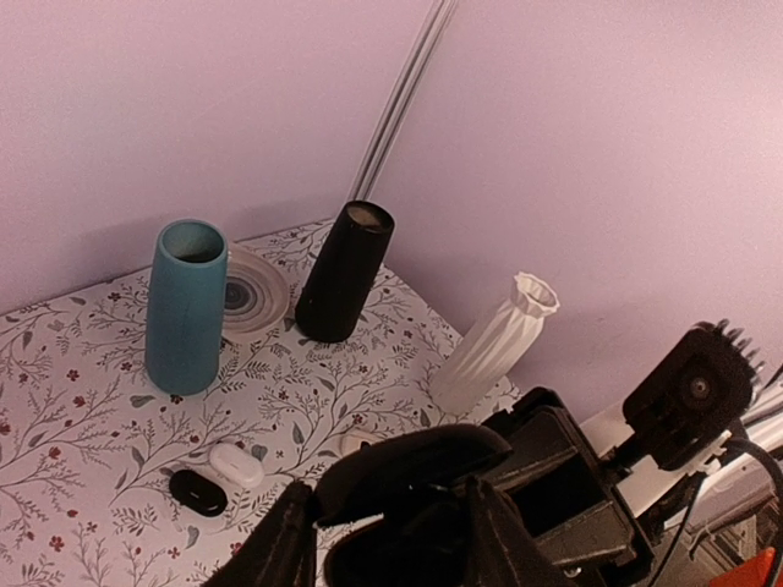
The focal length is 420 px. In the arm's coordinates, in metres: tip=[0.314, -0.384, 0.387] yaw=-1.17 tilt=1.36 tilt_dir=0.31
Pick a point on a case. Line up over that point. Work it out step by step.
Case: at (417, 459)
Spot straight below the gripper: (389, 499)
Error right in the picture ≈ 0.001 m
Error up in the picture ≈ 0.004 m
Picture right, in the arm's axes = (cos(yaw), sin(yaw)) = (cos(-1.17), sin(-1.17)) = (0.390, -0.921)
Picture up, in the arm's axes = (-sin(yaw), cos(yaw)) = (0.921, 0.390)
Move = error right · picture right + error up · picture up = 0.001 · (0.390, -0.921) + 0.004 · (0.921, 0.390) = (0.004, 0.001) m
Goal = tip + move = (0.314, -0.384) + (0.004, 0.001) = (0.318, -0.383) m
Distance to move = √(0.004² + 0.001²) = 0.004 m
Lined up before moving (within 0.02 m)? 0.004 < 0.02, so yes
